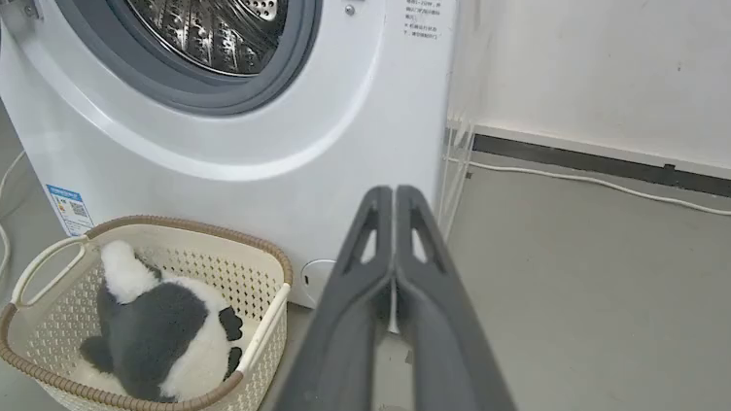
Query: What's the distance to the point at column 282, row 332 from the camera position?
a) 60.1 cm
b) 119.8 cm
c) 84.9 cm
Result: a
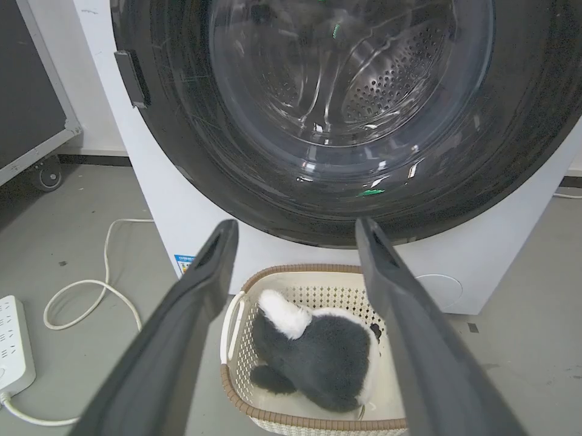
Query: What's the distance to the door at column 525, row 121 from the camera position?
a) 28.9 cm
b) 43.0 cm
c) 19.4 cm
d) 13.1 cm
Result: a
